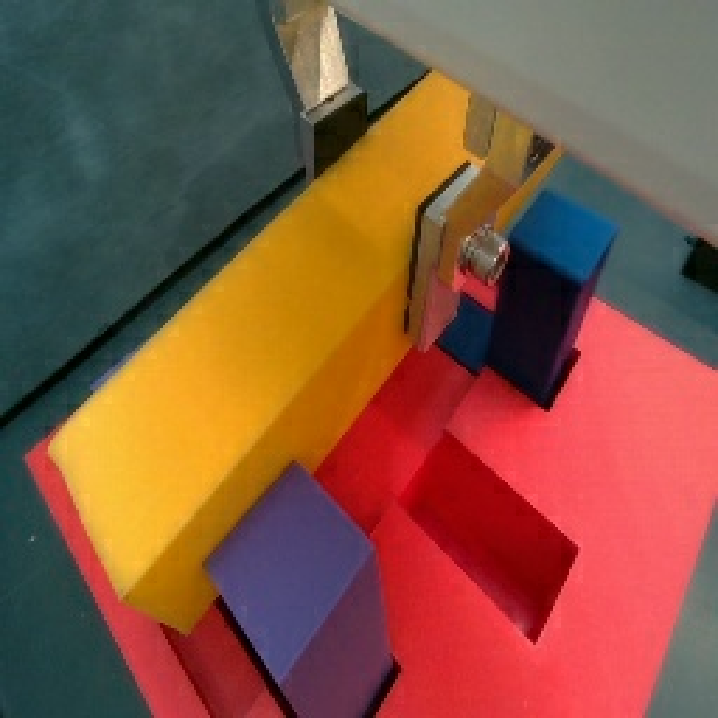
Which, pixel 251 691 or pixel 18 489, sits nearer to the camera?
pixel 251 691

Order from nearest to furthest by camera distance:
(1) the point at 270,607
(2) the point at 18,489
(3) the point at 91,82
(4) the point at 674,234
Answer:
1. (1) the point at 270,607
2. (2) the point at 18,489
3. (3) the point at 91,82
4. (4) the point at 674,234

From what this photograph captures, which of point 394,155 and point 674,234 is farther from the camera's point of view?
point 674,234

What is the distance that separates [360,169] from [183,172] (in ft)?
0.796

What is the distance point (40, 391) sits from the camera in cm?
28.7

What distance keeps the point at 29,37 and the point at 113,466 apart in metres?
0.302

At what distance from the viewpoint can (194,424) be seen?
0.096 m

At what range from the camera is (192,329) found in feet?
0.353

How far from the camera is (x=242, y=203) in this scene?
13.83 inches

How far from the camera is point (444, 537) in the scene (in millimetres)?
217

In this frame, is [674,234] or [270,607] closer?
[270,607]

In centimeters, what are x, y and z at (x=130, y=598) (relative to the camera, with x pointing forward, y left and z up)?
(8.3, 4.2, -3.4)

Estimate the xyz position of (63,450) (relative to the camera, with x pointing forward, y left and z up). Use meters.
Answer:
(0.094, 0.062, -0.014)

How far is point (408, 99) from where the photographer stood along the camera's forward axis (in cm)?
14.8

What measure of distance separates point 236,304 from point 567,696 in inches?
5.42

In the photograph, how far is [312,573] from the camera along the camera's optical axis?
0.094 meters

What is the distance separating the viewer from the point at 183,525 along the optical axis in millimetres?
87

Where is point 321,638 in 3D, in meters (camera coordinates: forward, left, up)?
(0.091, 0.006, -0.043)

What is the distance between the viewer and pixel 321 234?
0.122 m

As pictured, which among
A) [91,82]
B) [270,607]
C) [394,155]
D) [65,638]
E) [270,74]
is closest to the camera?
[270,607]

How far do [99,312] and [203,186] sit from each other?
10.3 centimetres

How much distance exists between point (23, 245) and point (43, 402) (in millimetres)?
77

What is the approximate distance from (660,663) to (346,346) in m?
0.133
